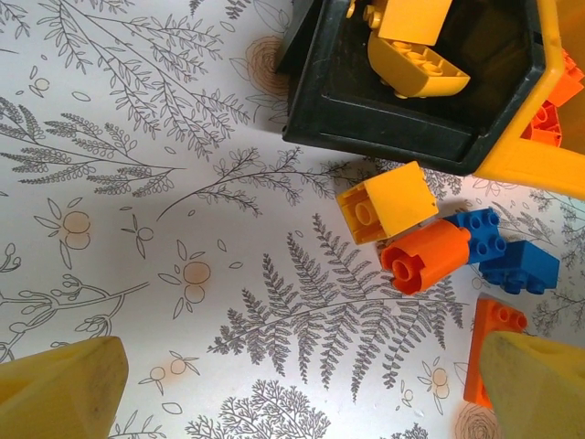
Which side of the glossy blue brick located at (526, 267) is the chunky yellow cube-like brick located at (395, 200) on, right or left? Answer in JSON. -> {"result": "left"}
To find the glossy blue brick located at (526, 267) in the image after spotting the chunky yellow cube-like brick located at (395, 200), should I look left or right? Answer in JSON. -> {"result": "right"}
